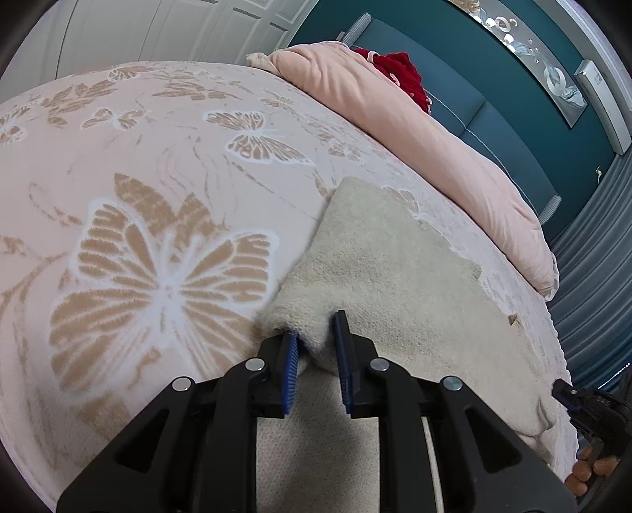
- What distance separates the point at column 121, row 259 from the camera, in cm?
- 8.7 centimeters
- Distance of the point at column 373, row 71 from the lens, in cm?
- 75.3 centimeters
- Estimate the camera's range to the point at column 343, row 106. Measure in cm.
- 56.9 centimeters
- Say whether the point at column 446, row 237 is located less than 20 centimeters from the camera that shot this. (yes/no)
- No
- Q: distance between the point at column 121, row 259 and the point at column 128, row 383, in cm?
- 5.7 centimeters
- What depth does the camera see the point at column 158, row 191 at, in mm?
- 121 millimeters
